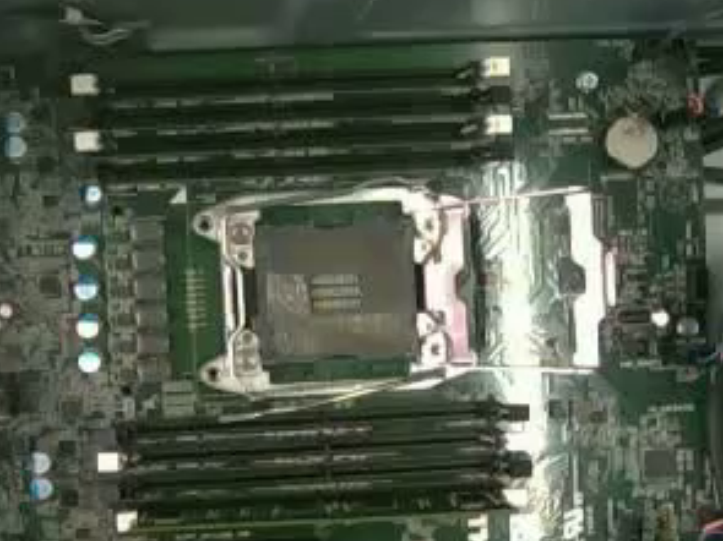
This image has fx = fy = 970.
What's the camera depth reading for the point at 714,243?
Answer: 15.7 inches from the camera.
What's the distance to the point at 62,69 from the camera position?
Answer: Somewhere near 13.5 inches.
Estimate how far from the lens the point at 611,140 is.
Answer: The point at 611,140 sits about 14.9 inches away.
